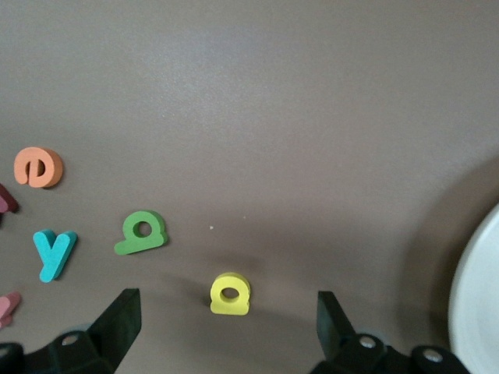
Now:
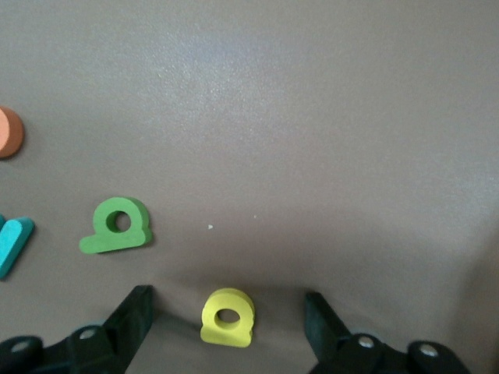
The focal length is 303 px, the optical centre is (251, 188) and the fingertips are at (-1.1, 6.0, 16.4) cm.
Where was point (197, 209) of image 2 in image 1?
[200, 214]
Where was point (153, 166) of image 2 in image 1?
[164, 183]
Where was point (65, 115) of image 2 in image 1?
[91, 150]
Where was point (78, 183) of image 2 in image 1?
[108, 202]
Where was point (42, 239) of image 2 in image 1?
[84, 247]
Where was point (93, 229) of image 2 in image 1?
[124, 236]
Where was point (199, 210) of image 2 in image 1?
[201, 216]
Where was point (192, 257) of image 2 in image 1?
[200, 251]
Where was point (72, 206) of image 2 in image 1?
[105, 220]
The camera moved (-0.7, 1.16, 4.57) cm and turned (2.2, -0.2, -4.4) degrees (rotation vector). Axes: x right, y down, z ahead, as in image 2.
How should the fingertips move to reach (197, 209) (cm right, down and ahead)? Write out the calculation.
In image 1: (200, 214)
Lens distortion: small
Corrected for the turn = (200, 214) rotated by (-2.2, 0.2, 4.4) degrees = (199, 222)
Shift in y = 222 - 209 = 13 px
Pixels from centre = 222 - 188 = 34 px
Depth = (focal length * move down - pixels from centre * move ahead) / shift = (303 * 1.16 - 34 * 4.57) / 13 = (351.48 - 155.38) / 13 = 196.1 / 13 = 15.1 cm
Right of the camera = (x - centre x) * depth / focal length = (197 - 251) * 15.1 / 303 = -2.7 cm
Down from the camera = (y - centre y) * depth / focal length = (209 - 188) * 15.1 / 303 = 1.0 cm
Offset = (right, down, depth) - fingertips = (-2.7, 1.0, 15.1) - (-1.1, 6.0, 16.4) = (-1.6, -5.0, -1.3) cm
Between the fingers? no
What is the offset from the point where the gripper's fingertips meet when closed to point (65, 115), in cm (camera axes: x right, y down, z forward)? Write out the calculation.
In image 1: (91, 150)
Lens distortion: small
Corrected for the turn = (91, 150) rotated by (-2.2, 0.2, 4.4) degrees = (96, 150)
Shift in y = 150 - 115 = 35 px
Pixels from centre = 150 - 188 = -38 px
Depth = (focal length * move down - pixels from centre * move ahead) / shift = (303 * 1.16 - (-38) * 4.57) / 35 = (351.48 - (-173.66)) / 35 = 525.14 / 35 = 15.0 cm
Right of the camera = (x - centre x) * depth / focal length = (65 - 251) * 15.0 / 303 = -9.2 cm
Down from the camera = (y - centre y) * depth / focal length = (115 - 188) * 15.0 / 303 = -3.6 cm
Offset = (right, down, depth) - fingertips = (-9.2, -3.6, 15.0) - (-1.1, 6.0, 16.4) = (-8.1, -9.6, -1.4) cm
Between the fingers? no
